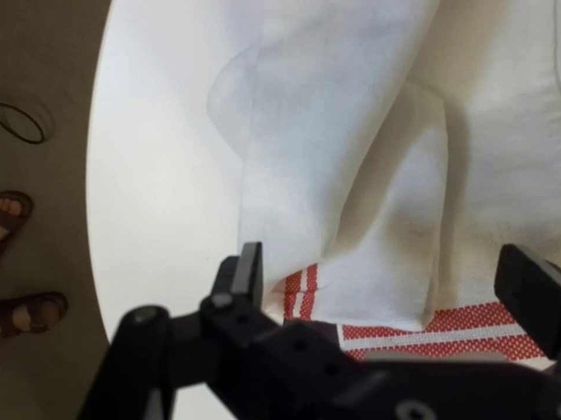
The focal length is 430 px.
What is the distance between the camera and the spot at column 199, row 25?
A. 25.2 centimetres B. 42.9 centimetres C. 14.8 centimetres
A
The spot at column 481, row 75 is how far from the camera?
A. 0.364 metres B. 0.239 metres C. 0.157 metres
B
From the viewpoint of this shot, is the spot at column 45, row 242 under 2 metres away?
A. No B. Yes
B
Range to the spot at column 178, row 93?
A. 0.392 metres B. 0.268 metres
B
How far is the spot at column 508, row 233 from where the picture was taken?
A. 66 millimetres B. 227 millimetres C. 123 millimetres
B
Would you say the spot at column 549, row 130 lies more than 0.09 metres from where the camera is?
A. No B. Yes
B
